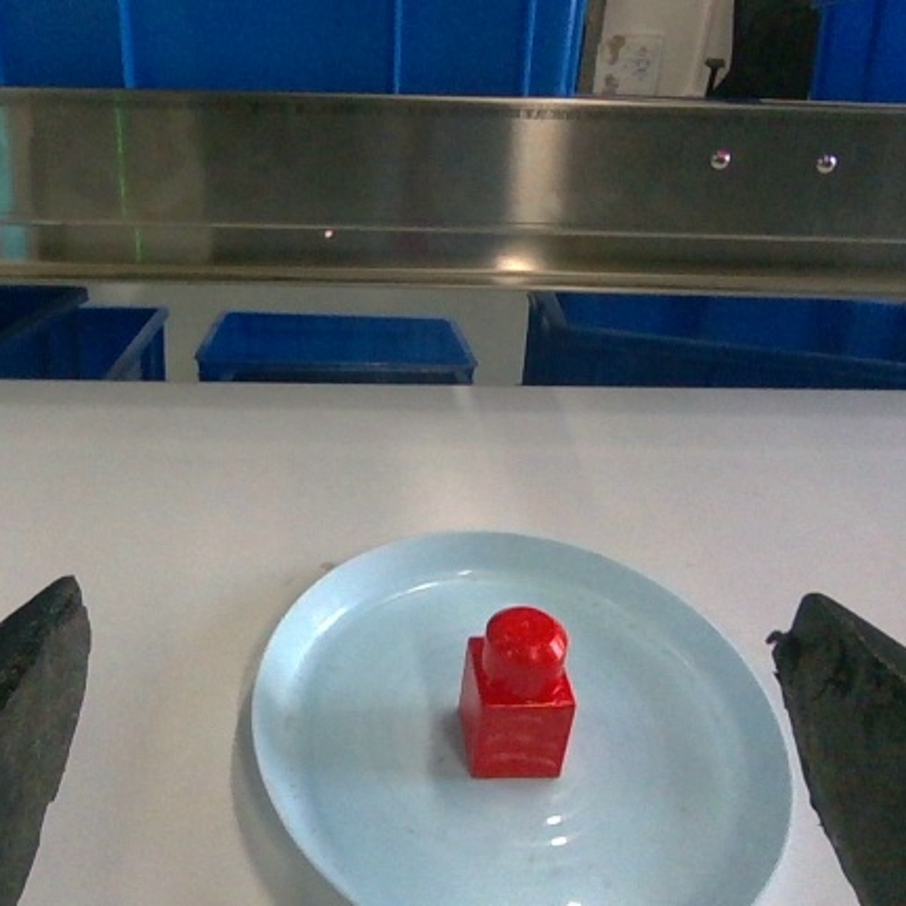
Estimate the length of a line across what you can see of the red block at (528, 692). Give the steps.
True span ~ 3.7 cm
Endpoints: (462, 692), (573, 692)
Apparent span = 573 - 462 = 111 px
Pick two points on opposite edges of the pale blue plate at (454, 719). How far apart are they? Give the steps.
True span ~ 18.8 cm
Endpoints: (252, 719), (774, 719)
Apparent span = 774 - 252 = 522 px
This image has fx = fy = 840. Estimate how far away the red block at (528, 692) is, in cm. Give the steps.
Distance from the camera = focal length * true span / apparent span = 840 * 3.7 / 111 = 28.0 cm
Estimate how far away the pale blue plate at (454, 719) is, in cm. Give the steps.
Distance from the camera = focal length * true span / apparent span = 840 * 18.8 / 522 = 30.3 cm
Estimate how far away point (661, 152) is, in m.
0.447
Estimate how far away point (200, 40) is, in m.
0.425
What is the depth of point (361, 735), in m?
0.308
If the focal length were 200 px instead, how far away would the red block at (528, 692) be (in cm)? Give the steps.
Distance from the camera = focal length * true span / apparent span = 200 * 3.7 / 111 = 6.7 cm
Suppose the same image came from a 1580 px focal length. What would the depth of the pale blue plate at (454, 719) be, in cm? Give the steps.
Distance from the camera = focal length * true span / apparent span = 1580 * 18.8 / 522 = 56.9 cm
